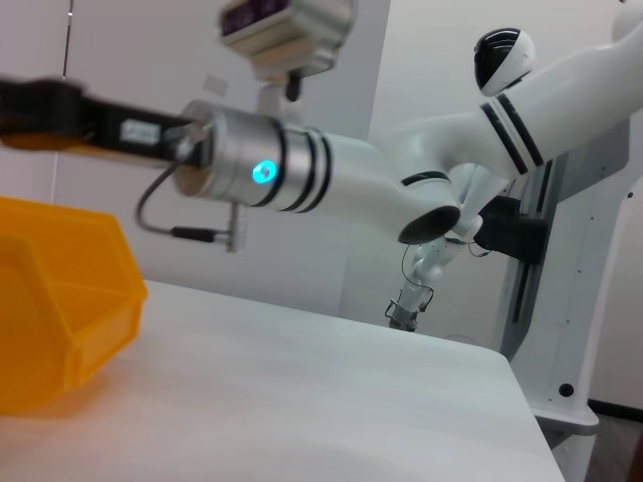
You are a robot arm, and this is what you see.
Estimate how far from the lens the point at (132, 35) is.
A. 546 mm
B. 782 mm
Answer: B
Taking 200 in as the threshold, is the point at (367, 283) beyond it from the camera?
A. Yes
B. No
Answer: B
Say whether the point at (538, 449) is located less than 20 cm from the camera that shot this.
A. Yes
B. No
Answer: B
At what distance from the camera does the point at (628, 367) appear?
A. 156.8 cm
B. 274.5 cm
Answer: B
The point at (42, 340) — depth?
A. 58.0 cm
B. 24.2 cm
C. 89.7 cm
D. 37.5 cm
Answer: D
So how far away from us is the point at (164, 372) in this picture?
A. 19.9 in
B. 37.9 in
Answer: A
